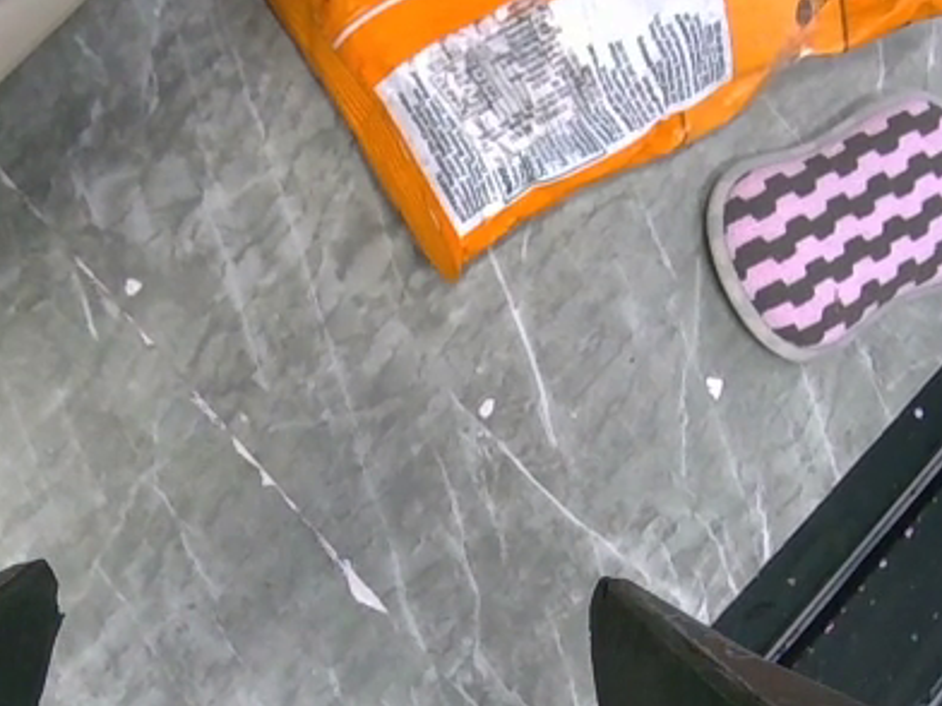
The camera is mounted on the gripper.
the orange chip bag at [510, 49] along-axis offset from the gripper tips - 10.6 inches
end effector lateral offset to the orange chip bag at [510, 49] - 2.3 inches right
